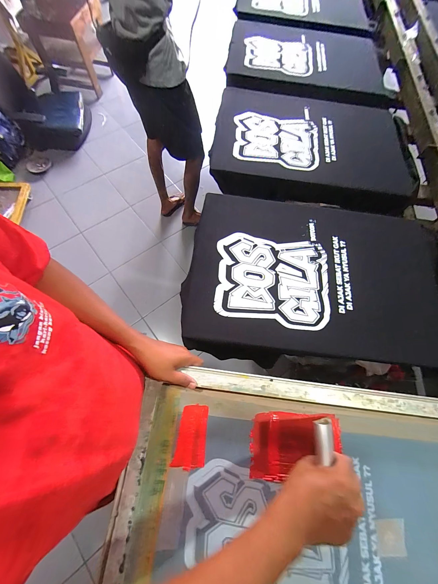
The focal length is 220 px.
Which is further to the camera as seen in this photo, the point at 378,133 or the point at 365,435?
the point at 378,133

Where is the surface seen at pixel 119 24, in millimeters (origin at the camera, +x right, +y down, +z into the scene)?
(-327, -878, 754)

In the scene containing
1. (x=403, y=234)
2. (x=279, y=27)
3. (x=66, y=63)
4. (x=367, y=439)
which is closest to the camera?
(x=367, y=439)

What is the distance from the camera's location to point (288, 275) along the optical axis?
1.763 feet

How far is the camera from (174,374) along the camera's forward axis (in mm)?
396

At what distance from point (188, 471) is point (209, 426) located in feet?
0.252

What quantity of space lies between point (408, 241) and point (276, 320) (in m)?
0.469

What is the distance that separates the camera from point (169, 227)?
5.433ft

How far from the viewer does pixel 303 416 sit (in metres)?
0.425

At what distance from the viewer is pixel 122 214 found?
5.639ft

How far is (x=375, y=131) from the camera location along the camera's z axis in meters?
0.795

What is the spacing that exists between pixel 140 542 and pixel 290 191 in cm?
86.2

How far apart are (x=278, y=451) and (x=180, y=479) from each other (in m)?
0.178

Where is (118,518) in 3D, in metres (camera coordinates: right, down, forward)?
(-0.153, 0.346, 0.335)

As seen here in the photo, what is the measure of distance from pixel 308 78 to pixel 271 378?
1.092 metres

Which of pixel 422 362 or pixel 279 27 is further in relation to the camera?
pixel 279 27

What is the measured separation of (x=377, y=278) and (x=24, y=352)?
716 millimetres

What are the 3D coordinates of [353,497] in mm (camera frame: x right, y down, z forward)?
(165, 253, 269)

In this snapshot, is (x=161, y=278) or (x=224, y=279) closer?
(x=224, y=279)

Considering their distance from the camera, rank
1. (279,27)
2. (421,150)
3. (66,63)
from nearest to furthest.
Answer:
(421,150) < (279,27) < (66,63)

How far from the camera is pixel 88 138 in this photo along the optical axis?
192.0 centimetres

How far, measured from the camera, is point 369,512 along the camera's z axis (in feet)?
1.229

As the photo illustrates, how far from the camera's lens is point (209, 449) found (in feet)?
1.296
